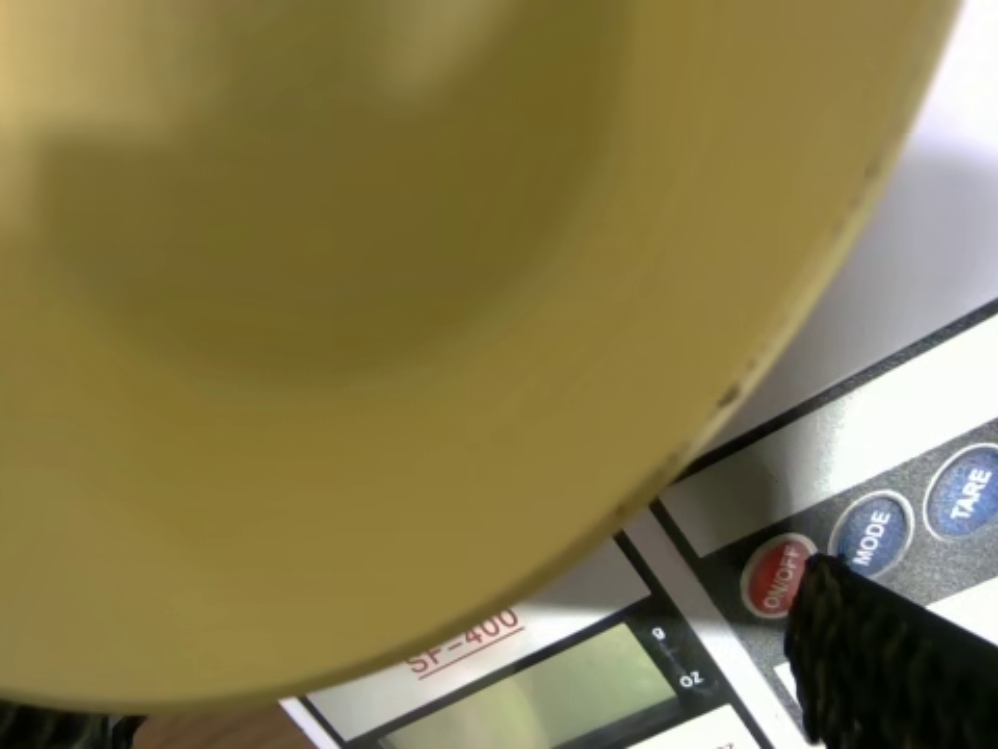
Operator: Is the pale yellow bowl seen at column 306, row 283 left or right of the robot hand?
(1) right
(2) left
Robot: 2
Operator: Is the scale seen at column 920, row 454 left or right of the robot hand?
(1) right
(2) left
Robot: 1
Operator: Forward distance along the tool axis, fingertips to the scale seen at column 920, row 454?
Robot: 1.2 centimeters.
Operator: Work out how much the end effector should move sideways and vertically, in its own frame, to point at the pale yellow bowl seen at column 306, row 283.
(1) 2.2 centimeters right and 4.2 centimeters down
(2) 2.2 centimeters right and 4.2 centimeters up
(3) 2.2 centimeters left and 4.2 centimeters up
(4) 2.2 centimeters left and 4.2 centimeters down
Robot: 3
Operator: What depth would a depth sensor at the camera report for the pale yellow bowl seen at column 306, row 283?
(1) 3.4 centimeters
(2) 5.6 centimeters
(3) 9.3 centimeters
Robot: 3
